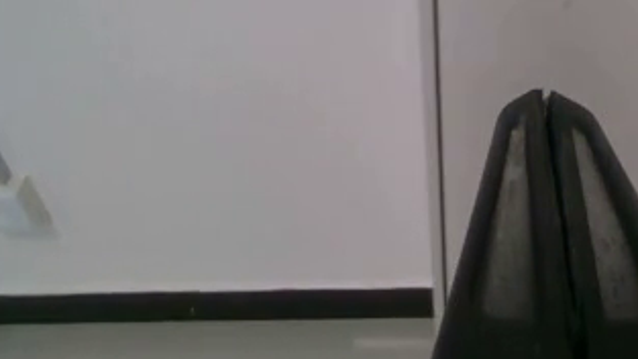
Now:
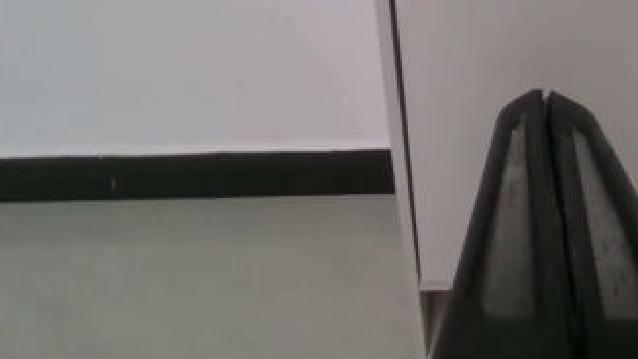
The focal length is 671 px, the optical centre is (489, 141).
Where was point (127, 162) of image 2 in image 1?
[207, 295]
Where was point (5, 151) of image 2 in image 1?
[109, 286]
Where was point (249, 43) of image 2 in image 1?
[313, 218]
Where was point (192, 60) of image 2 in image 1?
[267, 228]
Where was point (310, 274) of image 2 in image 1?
out of view
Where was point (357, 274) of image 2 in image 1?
out of view
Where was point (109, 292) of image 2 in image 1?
out of view
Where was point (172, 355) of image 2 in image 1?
out of view
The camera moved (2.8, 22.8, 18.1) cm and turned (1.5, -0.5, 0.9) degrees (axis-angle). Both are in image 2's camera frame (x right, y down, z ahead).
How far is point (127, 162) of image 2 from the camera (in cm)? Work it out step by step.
Match in image 1: (207, 295)
Lens distortion: small
Corrected for the turn = (207, 295) rotated by (-1.5, 0.5, -0.9) degrees = (215, 317)
Shift in y = 317 - 162 = 155 px
Pixels from centre = 317 - 141 = 176 px
Depth = (focal length * move down - pixels from centre * move ahead) / shift = (671 * 22.8 - 176 * 18.1) / 155 = (15298.8 - 3185.6) / 155 = 12113.2 / 155 = 78.1 cm
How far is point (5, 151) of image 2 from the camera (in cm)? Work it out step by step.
Match in image 1: (109, 286)
Lens distortion: small
Corrected for the turn = (109, 286) rotated by (-1.5, 0.5, -0.9) degrees = (117, 310)
Shift in y = 310 - 151 = 159 px
Pixels from centre = 310 - 141 = 169 px
Depth = (focal length * move down - pixels from centre * move ahead) / shift = (671 * 22.8 - 169 * 18.1) / 159 = (15298.8 - 3058.9) / 159 = 12239.9 / 159 = 77.0 cm
